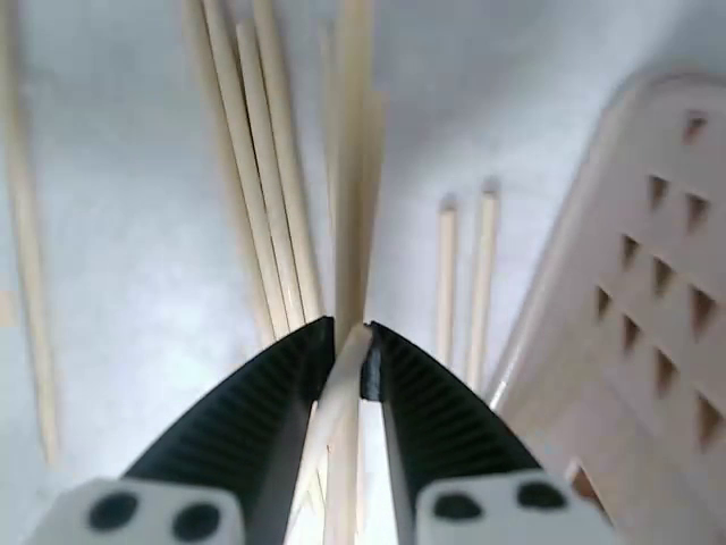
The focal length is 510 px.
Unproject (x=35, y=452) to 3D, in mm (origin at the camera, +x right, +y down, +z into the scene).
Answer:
(-126, 74, 202)

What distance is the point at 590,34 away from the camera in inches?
6.08

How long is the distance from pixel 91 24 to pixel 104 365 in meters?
0.11

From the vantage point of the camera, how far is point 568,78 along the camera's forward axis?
0.523 ft

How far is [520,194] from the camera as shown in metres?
0.17

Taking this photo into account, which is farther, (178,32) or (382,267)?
(382,267)

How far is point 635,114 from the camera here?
0.17 metres

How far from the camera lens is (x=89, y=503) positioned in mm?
73

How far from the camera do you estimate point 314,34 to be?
0.497ft

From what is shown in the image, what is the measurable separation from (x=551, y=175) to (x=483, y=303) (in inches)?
2.01

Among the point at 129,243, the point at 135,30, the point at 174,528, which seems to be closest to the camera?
the point at 174,528

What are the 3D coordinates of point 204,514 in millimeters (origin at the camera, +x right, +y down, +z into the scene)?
(-22, 35, 73)

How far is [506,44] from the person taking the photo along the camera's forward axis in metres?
0.15

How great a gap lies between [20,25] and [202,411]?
12.1 cm

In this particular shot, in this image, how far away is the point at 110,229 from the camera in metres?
0.17

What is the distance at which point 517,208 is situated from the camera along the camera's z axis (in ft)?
0.58

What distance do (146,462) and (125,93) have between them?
4.36 inches

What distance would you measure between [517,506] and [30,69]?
164mm

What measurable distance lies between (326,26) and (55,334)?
13.9 centimetres

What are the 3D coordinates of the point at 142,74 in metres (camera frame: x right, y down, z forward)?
(-0.062, -0.055, 0.149)

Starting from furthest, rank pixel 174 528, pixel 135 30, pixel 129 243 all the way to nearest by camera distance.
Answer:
1. pixel 129 243
2. pixel 135 30
3. pixel 174 528

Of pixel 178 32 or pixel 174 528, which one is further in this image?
pixel 178 32
